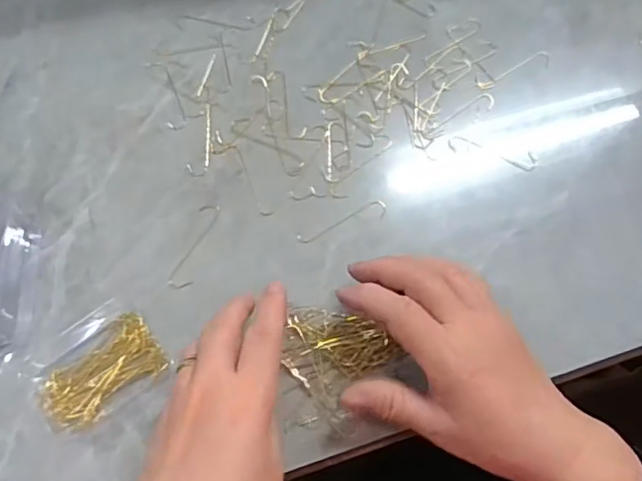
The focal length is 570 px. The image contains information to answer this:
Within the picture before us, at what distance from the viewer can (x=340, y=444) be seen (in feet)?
1.075

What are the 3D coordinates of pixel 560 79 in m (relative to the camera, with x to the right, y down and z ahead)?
(0.182, -0.122, 0.429)

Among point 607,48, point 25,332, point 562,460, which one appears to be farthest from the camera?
point 607,48

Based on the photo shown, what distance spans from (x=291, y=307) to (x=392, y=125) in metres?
0.156

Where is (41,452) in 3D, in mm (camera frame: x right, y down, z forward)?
(-165, 126, 334)

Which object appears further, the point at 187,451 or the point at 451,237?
the point at 451,237

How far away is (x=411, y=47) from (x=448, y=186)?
127mm

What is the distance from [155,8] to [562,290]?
15.05 inches

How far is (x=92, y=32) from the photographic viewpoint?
17.97 inches

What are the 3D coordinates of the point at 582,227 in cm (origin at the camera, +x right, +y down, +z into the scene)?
(17.5, -0.9, 37.9)

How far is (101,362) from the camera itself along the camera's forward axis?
34.6cm

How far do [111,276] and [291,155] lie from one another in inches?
5.84

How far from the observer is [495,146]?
0.410 metres

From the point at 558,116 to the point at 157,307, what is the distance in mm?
314

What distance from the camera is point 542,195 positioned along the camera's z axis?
1.275 feet

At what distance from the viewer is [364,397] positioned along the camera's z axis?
1.010ft

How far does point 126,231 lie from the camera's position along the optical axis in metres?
0.386

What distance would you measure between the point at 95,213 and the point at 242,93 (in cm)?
14.0

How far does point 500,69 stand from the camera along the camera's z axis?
0.432 metres

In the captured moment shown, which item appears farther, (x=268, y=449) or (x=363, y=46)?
(x=363, y=46)

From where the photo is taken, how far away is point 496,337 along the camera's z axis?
1.023ft

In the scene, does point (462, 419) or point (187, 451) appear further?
point (462, 419)

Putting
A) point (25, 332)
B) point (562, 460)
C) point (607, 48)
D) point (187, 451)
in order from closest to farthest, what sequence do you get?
point (187, 451) → point (562, 460) → point (25, 332) → point (607, 48)
